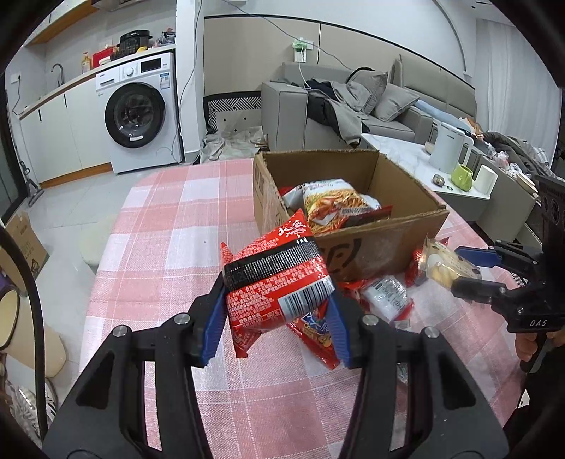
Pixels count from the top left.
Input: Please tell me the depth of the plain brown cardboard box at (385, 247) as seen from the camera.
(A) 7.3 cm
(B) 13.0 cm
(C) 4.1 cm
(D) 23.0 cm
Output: (D)
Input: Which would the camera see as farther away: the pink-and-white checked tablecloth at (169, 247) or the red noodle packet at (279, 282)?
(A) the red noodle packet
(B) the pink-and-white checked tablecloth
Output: (B)
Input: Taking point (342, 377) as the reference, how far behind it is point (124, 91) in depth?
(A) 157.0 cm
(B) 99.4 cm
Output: (B)
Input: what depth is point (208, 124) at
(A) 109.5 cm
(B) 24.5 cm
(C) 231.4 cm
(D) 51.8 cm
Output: (C)
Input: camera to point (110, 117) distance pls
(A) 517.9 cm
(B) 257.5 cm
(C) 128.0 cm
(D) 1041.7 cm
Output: (C)
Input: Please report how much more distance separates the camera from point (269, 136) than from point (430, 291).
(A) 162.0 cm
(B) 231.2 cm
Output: (A)
